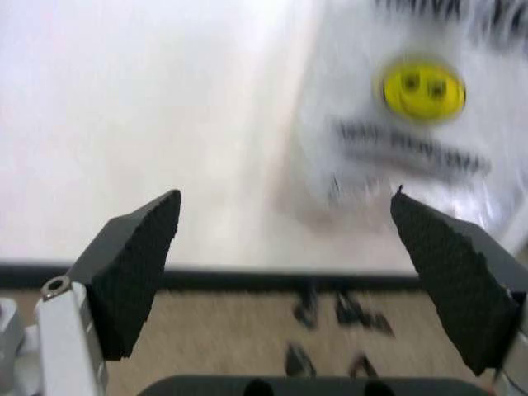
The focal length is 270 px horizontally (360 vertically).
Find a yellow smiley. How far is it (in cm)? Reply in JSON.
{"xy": [421, 88], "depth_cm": 36.0}
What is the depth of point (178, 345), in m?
0.46
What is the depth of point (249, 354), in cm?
47.8
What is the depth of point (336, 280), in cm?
61.0
